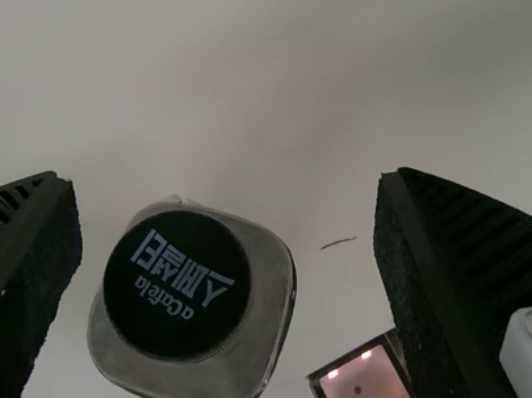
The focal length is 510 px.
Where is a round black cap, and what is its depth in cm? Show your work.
Position in the image: (177, 271)
Edges: (153, 355), (200, 214)
Apparent size = √((200 - 153)² + (355 - 214)²) = 149 px
Actual size ≈ 3.7 cm
Depth = focal length · actual size / apparent size = 510 · 3.7 / 149 = 12.7 cm
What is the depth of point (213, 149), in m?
0.32
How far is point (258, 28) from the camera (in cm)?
35.6
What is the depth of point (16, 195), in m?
0.11
